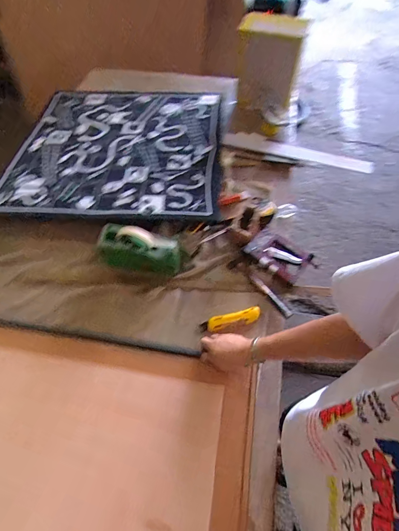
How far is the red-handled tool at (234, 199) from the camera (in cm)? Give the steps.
Edge pixels: (218, 202), (250, 195)
Real size parallel to the image plane ~ 10.2 cm
Size in the image = sqrt((250 - 218)**2 + (202 - 195)**2) = 33 px
Focal length ~ 300 px
Distance = focal length * real size / size in the image = 300 * 10.2 / 33 = 92.7 cm
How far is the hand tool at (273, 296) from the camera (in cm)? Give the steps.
Edge pixels: (249, 274), (290, 316)
Real size parallel to the image plane ~ 15.2 cm
Size in the image = sqrt((290 - 249)**2 + (316 - 274)**2) = 59 px
Distance = focal length * real size / size in the image = 300 * 15.2 / 59 = 77.3 cm
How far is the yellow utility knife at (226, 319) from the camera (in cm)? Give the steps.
Edge pixels: (198, 328), (260, 313)
Real size parallel to the image plane ~ 15.5 cm
Size in the image = sqrt((260 - 198)**2 + (328 - 313)**2) = 64 px
Distance = focal length * real size / size in the image = 300 * 15.5 / 64 = 72.7 cm
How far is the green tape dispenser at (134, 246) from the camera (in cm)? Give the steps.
Edge pixels: (97, 242), (183, 256)
Real size parallel to the image plane ~ 22.2 cm
Size in the image = sqrt((183 - 97)**2 + (256 - 242)**2) = 87 px
Distance = focal length * real size / size in the image = 300 * 22.2 / 87 = 76.6 cm
